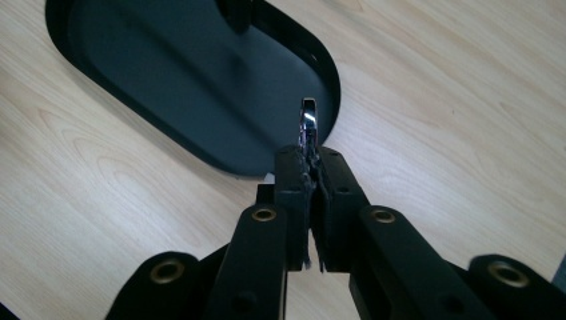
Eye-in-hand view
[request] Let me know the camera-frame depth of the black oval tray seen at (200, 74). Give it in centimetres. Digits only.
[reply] 28.4
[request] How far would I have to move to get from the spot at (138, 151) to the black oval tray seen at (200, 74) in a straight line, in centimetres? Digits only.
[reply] 9.5
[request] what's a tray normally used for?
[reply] Holding or carrying items
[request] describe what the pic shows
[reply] A black two-jawed gripper holds a shiny metal item over a light wood-grain surface, with a dark rounded tray beyond it.
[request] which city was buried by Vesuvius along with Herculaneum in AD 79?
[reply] Pompeii
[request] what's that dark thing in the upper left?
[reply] It's a dark tray with rounded ends and a raised rim.
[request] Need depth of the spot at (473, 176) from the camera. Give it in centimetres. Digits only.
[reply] 28.2
